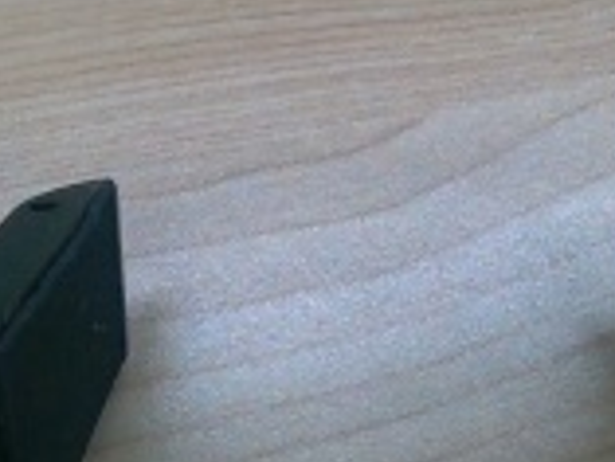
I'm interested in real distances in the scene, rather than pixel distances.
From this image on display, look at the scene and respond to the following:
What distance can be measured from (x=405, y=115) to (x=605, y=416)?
5.0 cm

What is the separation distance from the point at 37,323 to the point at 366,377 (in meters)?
0.05

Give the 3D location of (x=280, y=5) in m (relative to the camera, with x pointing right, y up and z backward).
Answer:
(-0.004, 0.036, -0.134)

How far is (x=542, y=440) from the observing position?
104 mm

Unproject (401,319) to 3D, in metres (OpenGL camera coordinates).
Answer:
(0.012, -0.011, -0.110)

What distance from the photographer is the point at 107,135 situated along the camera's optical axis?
0.405 ft

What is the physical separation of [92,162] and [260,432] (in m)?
0.05

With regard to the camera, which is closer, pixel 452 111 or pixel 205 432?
pixel 205 432

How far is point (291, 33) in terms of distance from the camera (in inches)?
5.19

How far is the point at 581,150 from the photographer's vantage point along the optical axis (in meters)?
0.12

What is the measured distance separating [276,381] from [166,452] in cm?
1.6

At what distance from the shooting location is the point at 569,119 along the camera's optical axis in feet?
0.41

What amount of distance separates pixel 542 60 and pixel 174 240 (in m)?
0.06

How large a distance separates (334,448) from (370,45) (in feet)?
0.20

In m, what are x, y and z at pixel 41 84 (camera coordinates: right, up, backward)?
(-0.040, 0.022, -0.127)

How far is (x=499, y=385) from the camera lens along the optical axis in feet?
0.35

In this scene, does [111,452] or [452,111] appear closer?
[111,452]

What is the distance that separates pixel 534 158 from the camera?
12.2 centimetres

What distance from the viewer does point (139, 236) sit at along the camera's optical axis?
116 millimetres

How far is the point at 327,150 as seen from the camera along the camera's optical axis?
0.12m
